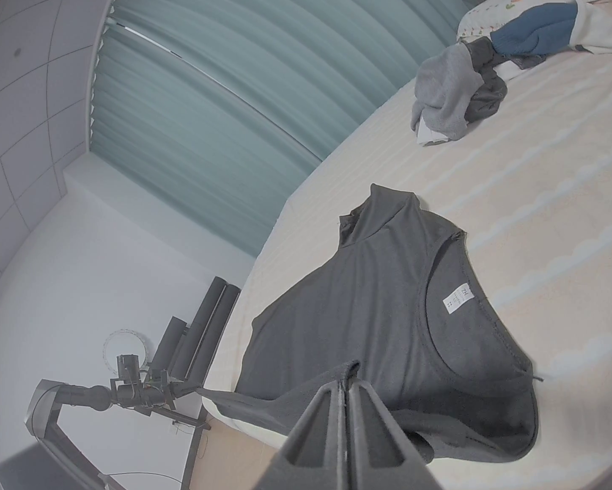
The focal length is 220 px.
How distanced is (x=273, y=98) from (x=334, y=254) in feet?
5.186

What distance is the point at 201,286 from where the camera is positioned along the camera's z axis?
2437 mm

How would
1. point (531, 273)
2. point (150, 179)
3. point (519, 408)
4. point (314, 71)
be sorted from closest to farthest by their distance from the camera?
point (519, 408)
point (531, 273)
point (314, 71)
point (150, 179)

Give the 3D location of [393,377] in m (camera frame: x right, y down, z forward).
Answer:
(0.086, 0.134, 0.185)

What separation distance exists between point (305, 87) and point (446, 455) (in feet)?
6.013

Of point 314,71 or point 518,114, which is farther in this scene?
point 314,71

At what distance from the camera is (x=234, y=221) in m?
2.514

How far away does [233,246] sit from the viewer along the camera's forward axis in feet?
9.302

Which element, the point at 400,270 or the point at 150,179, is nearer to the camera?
the point at 400,270

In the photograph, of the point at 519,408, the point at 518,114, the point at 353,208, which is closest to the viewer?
the point at 519,408

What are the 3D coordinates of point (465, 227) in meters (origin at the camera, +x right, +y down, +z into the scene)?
(0.189, -0.026, 0.221)

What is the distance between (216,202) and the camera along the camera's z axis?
7.712 ft

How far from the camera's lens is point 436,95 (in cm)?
32.1

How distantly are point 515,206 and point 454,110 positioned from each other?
9.04 inches

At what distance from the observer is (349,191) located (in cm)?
62.9

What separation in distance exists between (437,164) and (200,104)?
77.59 inches

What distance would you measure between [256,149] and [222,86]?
1.927ft

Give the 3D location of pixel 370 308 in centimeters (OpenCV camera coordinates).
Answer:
(8.7, 8.6, 27.9)

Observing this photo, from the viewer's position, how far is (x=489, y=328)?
13.6 cm

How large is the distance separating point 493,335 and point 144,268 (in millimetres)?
2869

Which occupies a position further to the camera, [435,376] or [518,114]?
[518,114]

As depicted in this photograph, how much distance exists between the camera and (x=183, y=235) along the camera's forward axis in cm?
248.8

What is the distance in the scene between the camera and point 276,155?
1.834 meters
